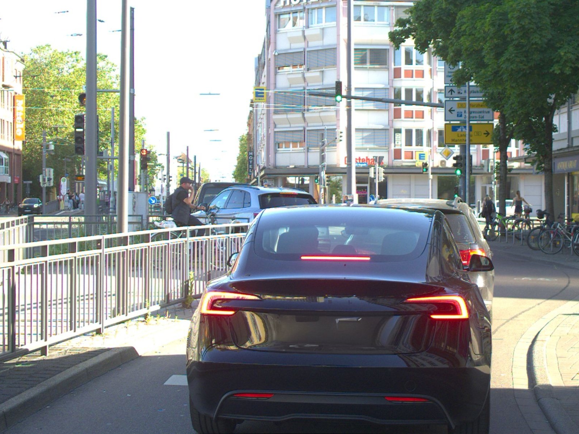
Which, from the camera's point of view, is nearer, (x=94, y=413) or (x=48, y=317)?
(x=94, y=413)

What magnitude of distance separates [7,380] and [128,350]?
180 cm

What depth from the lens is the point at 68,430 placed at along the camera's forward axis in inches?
312

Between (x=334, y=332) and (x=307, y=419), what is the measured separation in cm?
50

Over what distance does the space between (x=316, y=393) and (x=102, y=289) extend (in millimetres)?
5089

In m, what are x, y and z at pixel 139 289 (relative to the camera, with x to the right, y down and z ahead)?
(-1.52, 0.73, 12.56)

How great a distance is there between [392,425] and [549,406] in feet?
8.71

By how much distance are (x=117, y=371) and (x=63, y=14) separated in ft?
68.2

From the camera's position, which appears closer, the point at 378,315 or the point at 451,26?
the point at 378,315

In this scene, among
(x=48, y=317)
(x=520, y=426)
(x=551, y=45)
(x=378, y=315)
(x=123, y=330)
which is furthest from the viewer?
(x=551, y=45)

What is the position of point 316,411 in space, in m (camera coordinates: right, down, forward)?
(0.15, 1.07, 6.85)

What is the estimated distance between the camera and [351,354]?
6781 millimetres

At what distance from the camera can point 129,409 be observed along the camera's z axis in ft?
28.7

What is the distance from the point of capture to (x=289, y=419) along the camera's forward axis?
22.6 feet

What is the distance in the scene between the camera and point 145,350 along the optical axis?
11.2 metres

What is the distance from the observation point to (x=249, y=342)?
694 centimetres

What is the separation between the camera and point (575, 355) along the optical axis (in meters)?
11.8

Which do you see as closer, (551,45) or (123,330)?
(123,330)

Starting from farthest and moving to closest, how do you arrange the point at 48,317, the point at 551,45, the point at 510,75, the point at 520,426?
the point at 510,75 → the point at 551,45 → the point at 48,317 → the point at 520,426

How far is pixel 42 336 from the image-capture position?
11.7 metres

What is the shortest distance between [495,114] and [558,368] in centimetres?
3887

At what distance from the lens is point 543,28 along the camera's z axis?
89.7ft

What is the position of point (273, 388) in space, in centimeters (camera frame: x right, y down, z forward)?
(-9, 95, 689)
